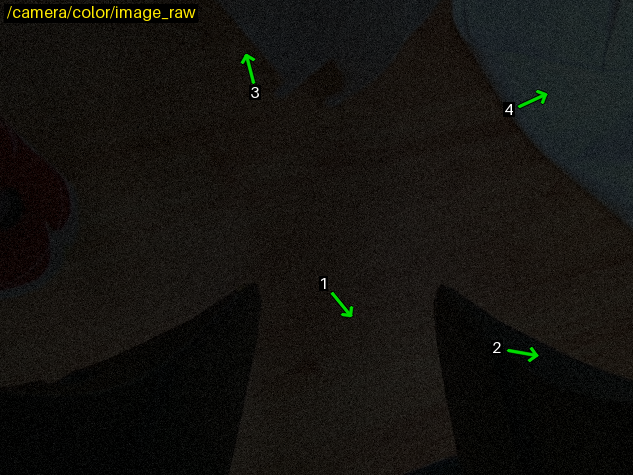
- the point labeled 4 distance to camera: 36 cm
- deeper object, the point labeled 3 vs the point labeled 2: The point labeled 3
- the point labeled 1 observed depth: 35 cm
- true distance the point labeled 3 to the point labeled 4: 25 cm
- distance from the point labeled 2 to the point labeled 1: 27 cm
